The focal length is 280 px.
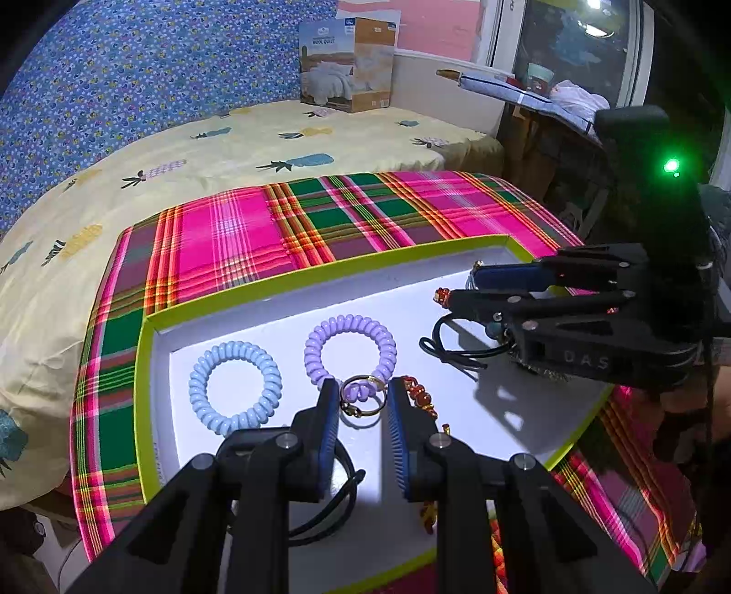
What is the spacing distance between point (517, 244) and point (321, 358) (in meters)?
0.184

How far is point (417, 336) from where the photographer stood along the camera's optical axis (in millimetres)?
173

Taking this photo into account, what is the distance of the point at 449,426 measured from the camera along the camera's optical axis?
5.32 inches

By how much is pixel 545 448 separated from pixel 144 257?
0.345 meters

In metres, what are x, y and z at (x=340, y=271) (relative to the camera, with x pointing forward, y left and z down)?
(0.168, 0.013, -0.025)

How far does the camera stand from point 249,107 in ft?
3.314

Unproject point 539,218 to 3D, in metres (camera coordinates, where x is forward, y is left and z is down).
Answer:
(0.330, -0.256, -0.137)

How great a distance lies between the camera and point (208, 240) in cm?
22.1

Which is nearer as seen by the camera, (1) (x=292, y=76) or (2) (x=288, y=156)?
(2) (x=288, y=156)

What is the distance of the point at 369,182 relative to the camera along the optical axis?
31.9 cm

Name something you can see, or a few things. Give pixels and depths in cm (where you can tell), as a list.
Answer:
- pale blue spiral coil [235,382]: 13.9 cm
- shallow lime-rimmed tray [319,270]: 16.1 cm
- small gold metal ring [363,395]
- lilac spiral plastic hair coil [350,347]: 16.3 cm

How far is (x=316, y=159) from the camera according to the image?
565 mm

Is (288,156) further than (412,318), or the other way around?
(288,156)

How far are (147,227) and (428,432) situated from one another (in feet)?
1.059

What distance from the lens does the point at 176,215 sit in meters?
0.245

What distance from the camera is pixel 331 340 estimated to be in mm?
164

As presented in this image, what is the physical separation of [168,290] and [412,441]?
202 millimetres

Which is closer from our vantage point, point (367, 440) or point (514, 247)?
point (367, 440)
